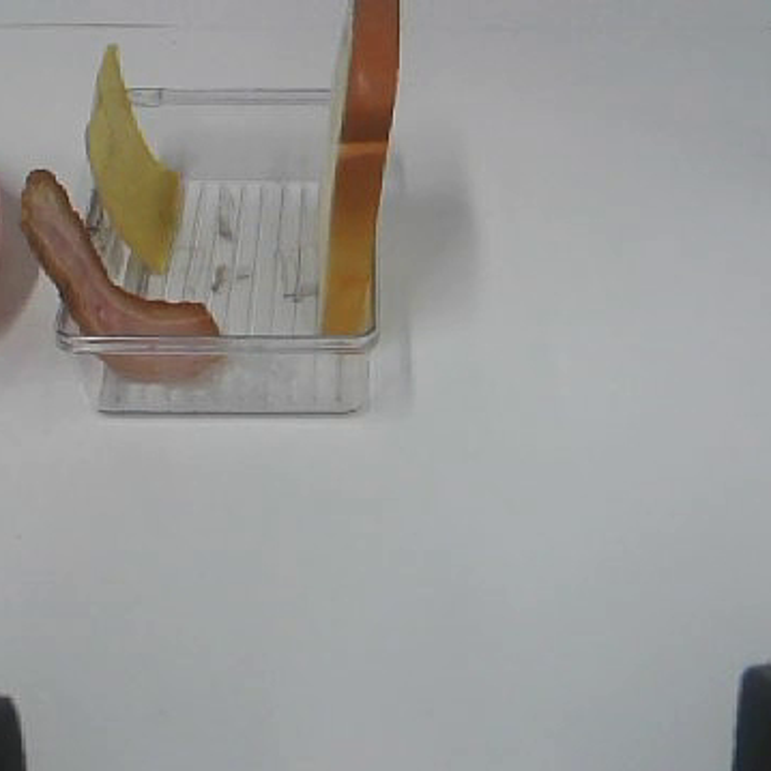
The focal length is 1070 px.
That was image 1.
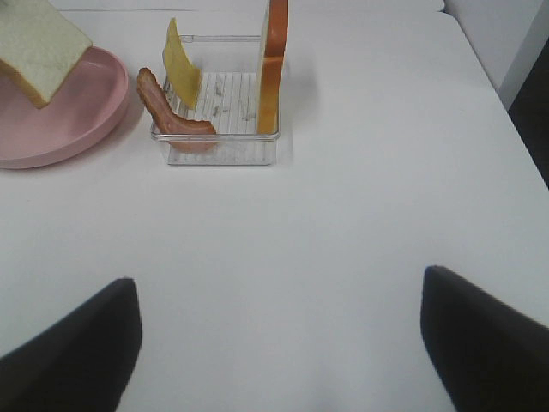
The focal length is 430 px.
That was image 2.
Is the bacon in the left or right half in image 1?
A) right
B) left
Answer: B) left
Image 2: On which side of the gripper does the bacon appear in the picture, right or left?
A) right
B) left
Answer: B) left
